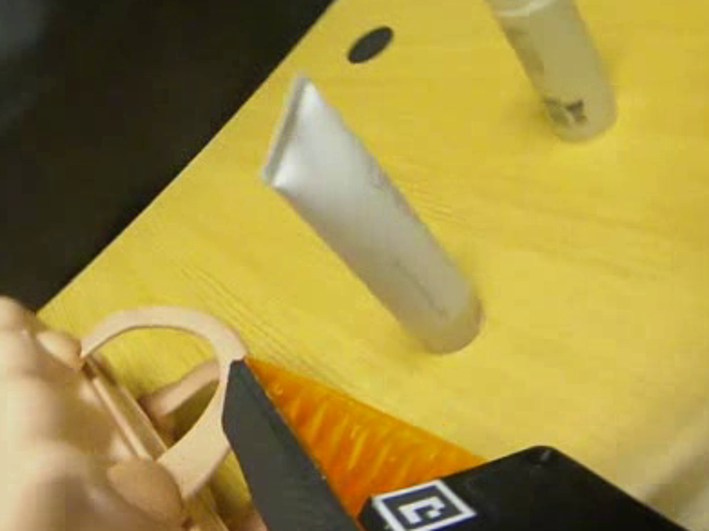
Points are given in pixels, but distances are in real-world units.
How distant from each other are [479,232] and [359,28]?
1.119ft

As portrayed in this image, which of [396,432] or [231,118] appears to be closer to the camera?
[396,432]

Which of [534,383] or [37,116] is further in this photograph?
[37,116]

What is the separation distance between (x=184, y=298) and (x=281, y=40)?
13.62 inches

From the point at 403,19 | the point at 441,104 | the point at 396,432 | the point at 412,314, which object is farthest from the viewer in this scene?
the point at 403,19

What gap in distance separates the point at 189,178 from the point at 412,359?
0.35m

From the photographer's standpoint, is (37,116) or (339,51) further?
(339,51)

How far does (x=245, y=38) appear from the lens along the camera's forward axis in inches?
21.79

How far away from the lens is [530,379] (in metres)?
0.26

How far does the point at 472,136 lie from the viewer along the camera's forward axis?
38.1 centimetres

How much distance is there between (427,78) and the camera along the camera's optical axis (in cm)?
44.6

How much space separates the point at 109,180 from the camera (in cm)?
51.4

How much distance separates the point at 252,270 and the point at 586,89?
26.2 cm

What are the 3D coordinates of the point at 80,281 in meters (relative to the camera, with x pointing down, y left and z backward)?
(0.024, 0.259, -0.511)

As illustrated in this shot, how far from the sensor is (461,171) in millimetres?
368

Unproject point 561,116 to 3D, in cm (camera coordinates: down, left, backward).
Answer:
(-8.3, -12.6, -31.1)

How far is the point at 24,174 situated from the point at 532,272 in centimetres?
43.9

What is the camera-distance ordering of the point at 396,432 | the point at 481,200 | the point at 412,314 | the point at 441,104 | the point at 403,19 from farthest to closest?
the point at 403,19, the point at 441,104, the point at 481,200, the point at 412,314, the point at 396,432

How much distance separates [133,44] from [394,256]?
410 mm

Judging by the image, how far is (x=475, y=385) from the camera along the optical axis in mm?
275

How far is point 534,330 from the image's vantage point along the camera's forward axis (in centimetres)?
27.7

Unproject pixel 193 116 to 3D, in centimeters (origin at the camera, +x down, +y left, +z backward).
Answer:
(-17.0, 16.0, -54.5)

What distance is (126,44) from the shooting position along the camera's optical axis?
472mm
